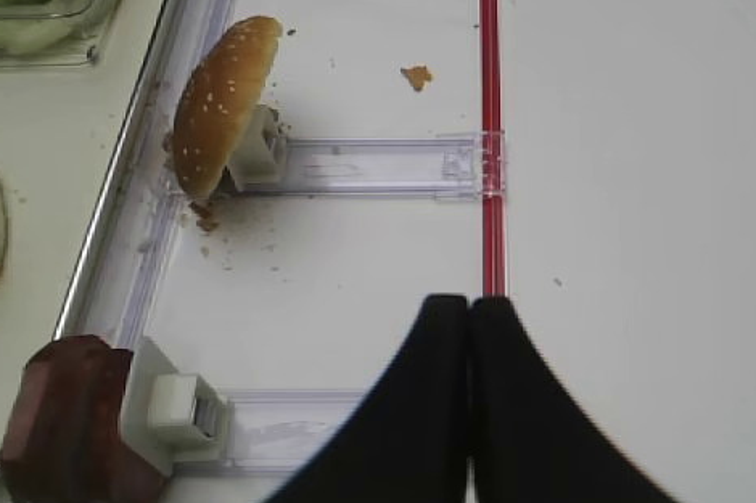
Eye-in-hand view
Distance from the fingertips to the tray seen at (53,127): 38.2 centimeters.
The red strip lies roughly 27.6 centimeters from the fingertips.
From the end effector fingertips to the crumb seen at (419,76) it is 33.6 centimeters.
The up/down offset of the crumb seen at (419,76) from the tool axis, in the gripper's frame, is 5.7 centimeters down.
